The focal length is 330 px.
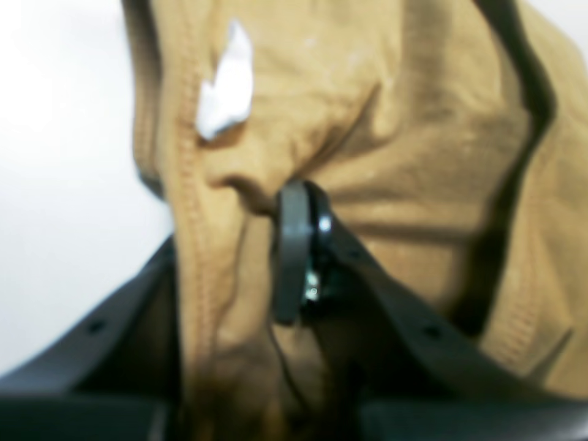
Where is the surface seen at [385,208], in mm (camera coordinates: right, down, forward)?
(36, -5, 137)

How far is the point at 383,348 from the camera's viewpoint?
0.072 meters

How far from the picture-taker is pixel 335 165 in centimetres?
12.9

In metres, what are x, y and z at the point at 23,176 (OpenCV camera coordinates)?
(-0.073, -0.012, 0.083)

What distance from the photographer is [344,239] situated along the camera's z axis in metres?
0.098

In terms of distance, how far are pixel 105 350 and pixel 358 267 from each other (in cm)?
5.9

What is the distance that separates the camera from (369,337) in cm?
7.8

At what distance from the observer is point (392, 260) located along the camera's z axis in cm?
13.9

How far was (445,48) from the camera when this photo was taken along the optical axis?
0.149 metres

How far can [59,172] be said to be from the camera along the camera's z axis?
87 mm

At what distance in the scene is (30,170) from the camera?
84mm

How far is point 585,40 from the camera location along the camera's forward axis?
0.229 metres

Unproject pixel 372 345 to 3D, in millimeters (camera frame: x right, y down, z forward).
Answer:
(17, 28, 77)
